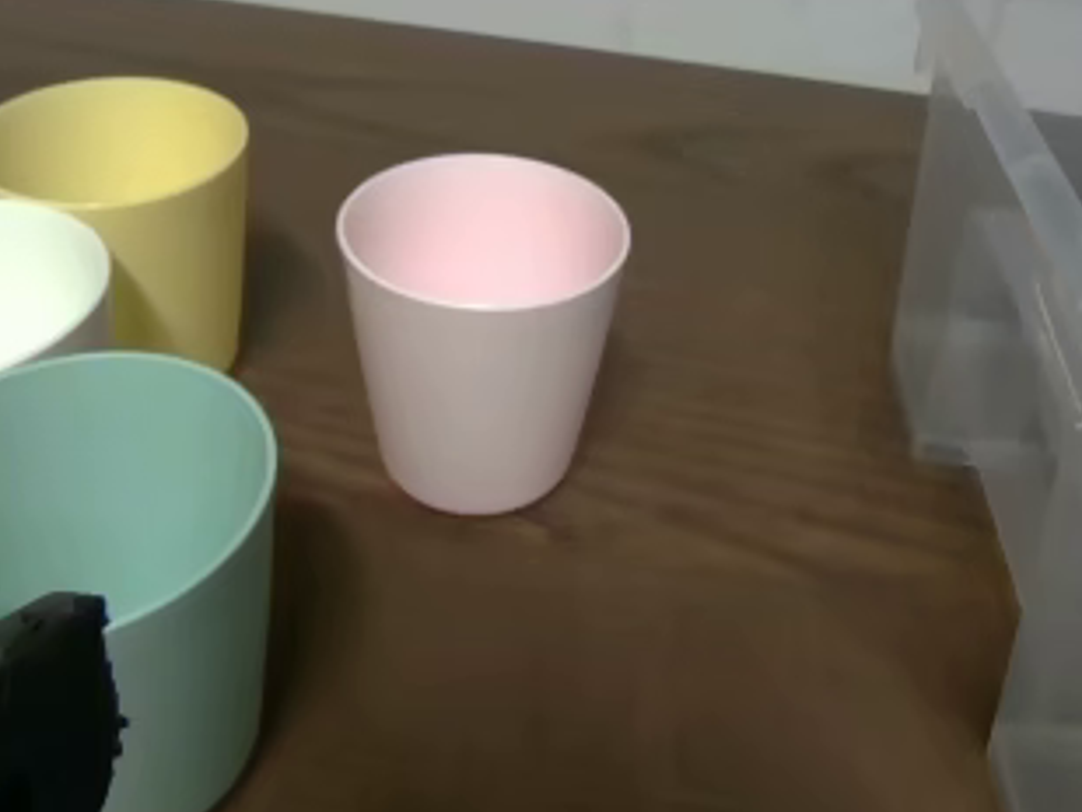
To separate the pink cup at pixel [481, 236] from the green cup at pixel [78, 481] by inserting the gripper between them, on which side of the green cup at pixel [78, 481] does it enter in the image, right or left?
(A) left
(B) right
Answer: (B)
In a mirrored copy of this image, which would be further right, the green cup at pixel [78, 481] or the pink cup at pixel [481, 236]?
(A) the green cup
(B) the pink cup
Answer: (A)
